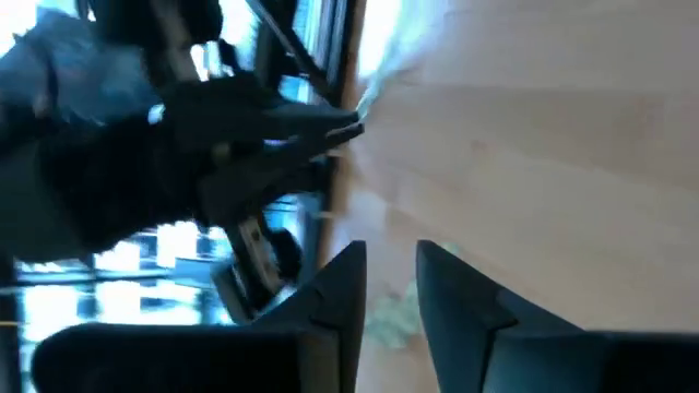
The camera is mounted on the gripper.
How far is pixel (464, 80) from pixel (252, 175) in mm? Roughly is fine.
241
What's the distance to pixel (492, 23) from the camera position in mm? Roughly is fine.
306
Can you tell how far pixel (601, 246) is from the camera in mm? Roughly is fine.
221
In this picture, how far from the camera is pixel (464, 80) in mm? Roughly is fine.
333
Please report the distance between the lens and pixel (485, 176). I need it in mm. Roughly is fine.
307
